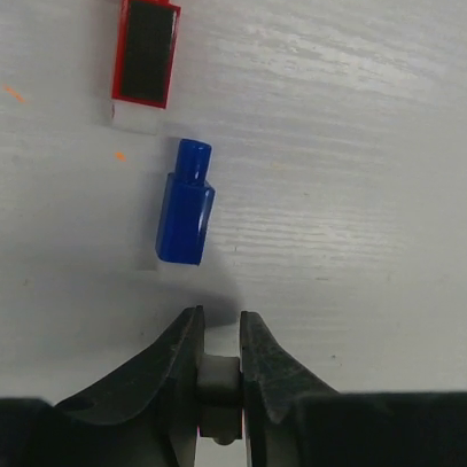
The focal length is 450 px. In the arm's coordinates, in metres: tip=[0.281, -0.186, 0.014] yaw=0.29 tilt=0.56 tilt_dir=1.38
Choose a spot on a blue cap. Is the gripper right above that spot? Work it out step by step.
Blue cap: at (188, 194)
Where the gripper would land: (220, 315)
Error right in the image: about -0.010 m
Error up in the image: about 0.046 m
Image right, in the arm's axes = (cos(yaw), sin(yaw)) = (cos(0.29), sin(0.29)) = (0.958, 0.286)
Image up, in the arm's axes = (-sin(yaw), cos(yaw)) = (-0.286, 0.958)
Move = error right * image right + error up * image up = -0.010 * (0.958, 0.286) + 0.046 * (-0.286, 0.958) = (-0.023, 0.041) m
Goal = tip + move = (0.281, -0.186) + (-0.023, 0.041) = (0.258, -0.145) m
Length of the move = sqrt((-0.023)^2 + 0.041^2) = 0.047 m
Lined up (within 0.02 m)? 0.047 >= 0.02, so no
